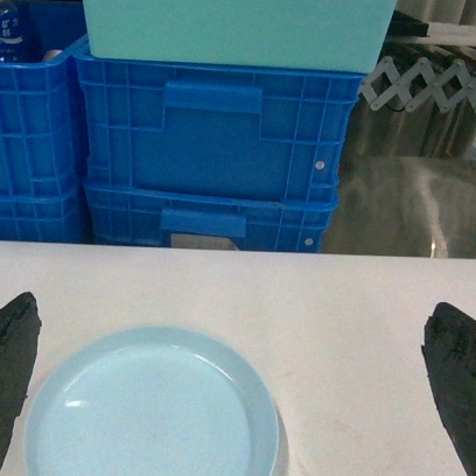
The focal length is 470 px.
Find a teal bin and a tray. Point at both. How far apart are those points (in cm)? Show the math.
Teal bin: at (233, 8), depth ≈ 45.7 cm
Tray: at (154, 412), depth ≈ 36.8 cm
Gap across the image ≈ 36.3 cm
Depth gap = 45.7 - 36.8 = 8.9 cm
Straight-line distance = √(gap across the image² + depth gap²) = √(36.3² + 8.9²) = 37.4 cm
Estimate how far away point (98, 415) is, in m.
0.36
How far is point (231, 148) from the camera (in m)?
0.54
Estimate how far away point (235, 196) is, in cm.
57.4
